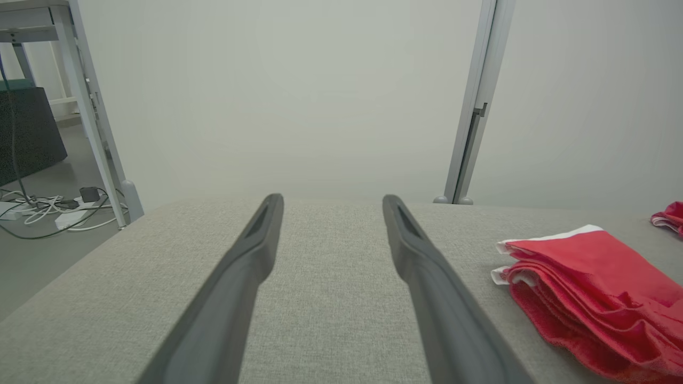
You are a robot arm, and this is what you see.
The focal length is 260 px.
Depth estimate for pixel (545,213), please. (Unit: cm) Estimated at 43.7 centimetres.
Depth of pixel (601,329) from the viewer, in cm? About 16.8 centimetres.
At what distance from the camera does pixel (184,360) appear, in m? It's about 0.050 metres away.
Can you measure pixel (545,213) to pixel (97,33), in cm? About 109.4 centimetres apart.
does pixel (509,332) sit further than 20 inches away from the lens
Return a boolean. false
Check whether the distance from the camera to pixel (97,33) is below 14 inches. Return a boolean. false
